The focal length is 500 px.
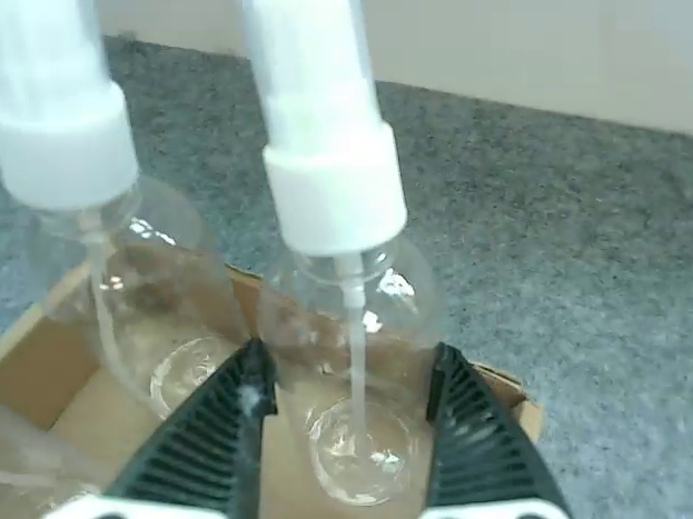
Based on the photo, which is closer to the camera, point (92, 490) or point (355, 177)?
point (355, 177)

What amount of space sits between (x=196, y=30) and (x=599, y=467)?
297 millimetres

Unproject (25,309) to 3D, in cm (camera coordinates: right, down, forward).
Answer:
(-12.9, 2.0, 20.6)

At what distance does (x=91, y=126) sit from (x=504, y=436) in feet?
0.29

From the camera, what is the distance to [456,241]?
8.76 inches

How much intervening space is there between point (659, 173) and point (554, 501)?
0.22 metres

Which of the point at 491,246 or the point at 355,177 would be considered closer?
the point at 355,177

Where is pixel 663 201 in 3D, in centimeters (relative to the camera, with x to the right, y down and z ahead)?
(15.0, -2.7, 23.4)

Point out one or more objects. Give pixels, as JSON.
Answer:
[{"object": "capped bottle", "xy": [352, 317]}]

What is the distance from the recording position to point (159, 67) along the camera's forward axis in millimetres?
294

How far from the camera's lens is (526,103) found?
0.901 feet

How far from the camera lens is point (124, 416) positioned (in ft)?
0.59

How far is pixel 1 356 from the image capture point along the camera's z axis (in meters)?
0.15

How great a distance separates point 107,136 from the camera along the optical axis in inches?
3.42

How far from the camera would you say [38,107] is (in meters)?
0.08

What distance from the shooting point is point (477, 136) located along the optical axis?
0.26 meters

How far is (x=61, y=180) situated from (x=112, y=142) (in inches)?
0.41

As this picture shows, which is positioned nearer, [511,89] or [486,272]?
[486,272]
